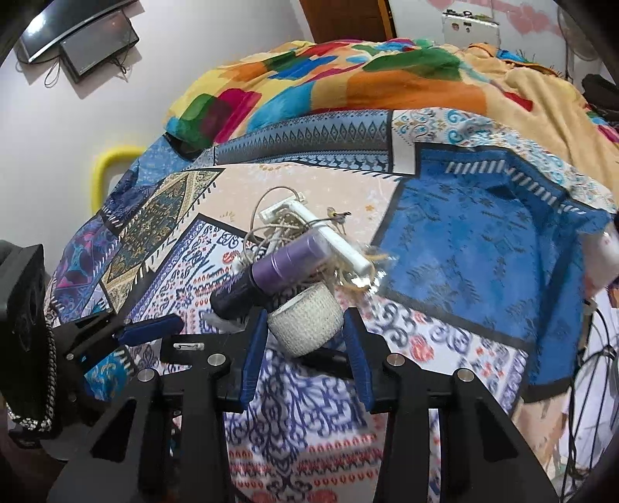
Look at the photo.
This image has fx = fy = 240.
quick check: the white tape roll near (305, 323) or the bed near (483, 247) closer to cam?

The white tape roll.

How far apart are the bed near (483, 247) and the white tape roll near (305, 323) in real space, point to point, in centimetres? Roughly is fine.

13 cm.

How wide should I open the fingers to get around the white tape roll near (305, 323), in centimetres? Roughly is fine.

4 cm.

